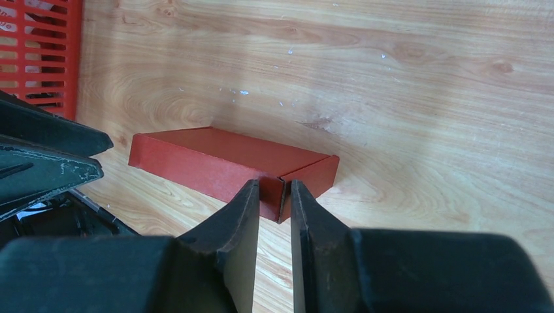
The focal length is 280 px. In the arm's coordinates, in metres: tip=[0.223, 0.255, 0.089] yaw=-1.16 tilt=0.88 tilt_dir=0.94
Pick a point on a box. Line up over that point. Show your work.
Box: pixel (208, 158)
Where the gripper would land: (263, 188)
Error right in the picture ≈ -0.039 m
Error up in the picture ≈ 0.014 m
Picture right, in the arm's axes = (cos(yaw), sin(yaw)) = (cos(-1.16), sin(-1.16)) = (0.399, -0.917)
Picture up, in the arm's axes = (-sin(yaw), cos(yaw)) = (0.917, 0.399)
Move = error right × picture right + error up × picture up = -0.039 × (0.399, -0.917) + 0.014 × (0.917, 0.399) = (-0.003, 0.041) m
Target = tip + move = (0.223, 0.255) + (-0.003, 0.041) = (0.220, 0.296) m
Length of the move = √((-0.003)² + 0.041²) = 0.041 m
Lined up before moving (within 0.02 m)? 0.041 ≥ 0.02, so no
